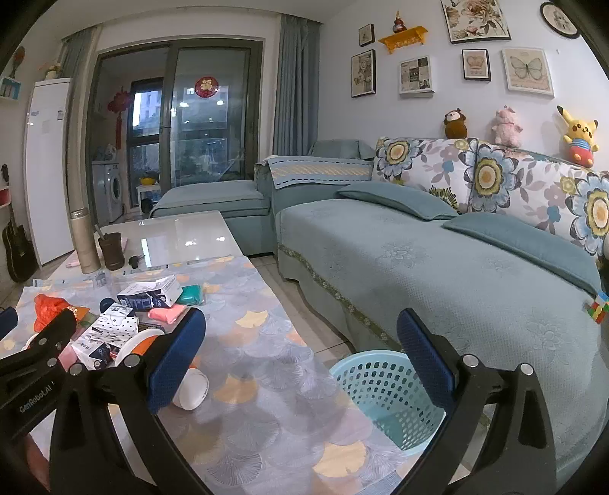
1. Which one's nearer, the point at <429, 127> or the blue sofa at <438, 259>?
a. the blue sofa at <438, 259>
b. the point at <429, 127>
a
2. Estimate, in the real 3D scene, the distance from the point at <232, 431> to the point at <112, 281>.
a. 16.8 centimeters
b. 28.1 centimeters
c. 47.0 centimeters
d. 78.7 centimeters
c
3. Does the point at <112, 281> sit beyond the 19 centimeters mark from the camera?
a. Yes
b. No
a
